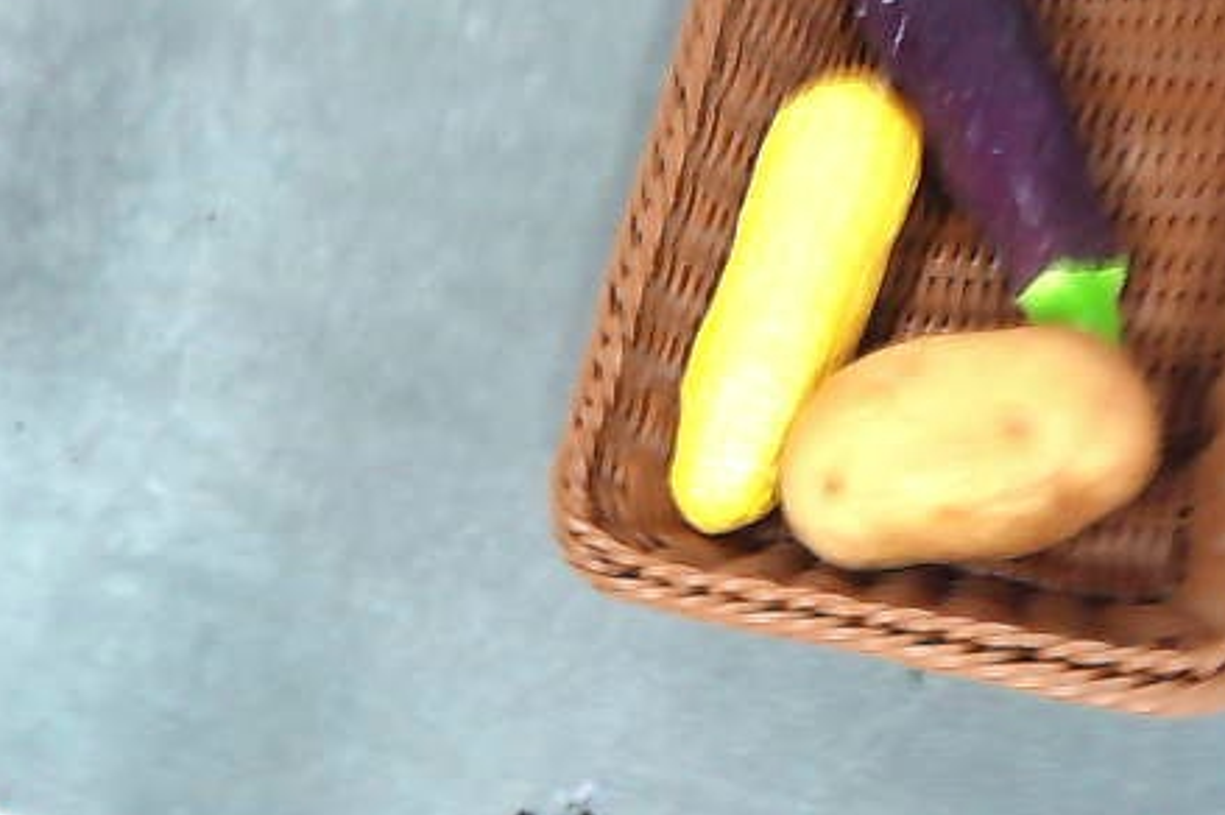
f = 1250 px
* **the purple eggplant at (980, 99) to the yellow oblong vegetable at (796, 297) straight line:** 7.3 cm
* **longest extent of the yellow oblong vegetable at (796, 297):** 13.7 cm
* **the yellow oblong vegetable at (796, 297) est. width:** 4.3 cm
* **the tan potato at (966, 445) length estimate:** 9.1 cm
